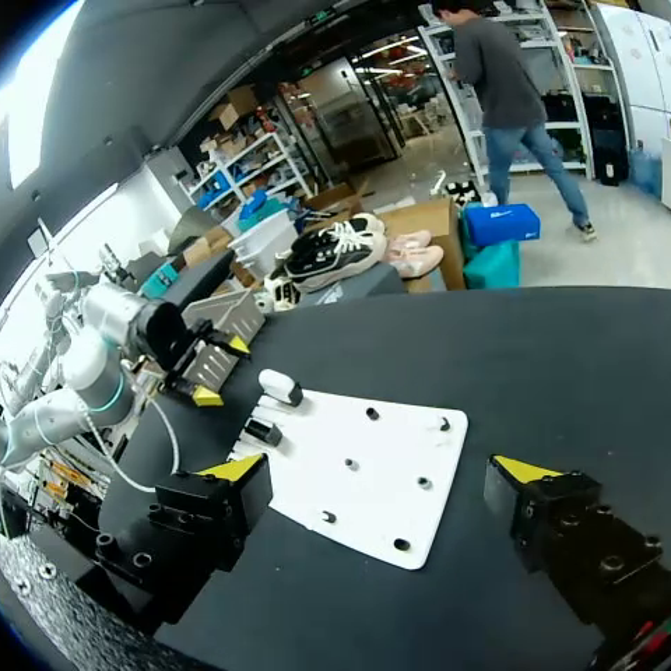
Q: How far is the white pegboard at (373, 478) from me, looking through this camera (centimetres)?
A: 26.9cm
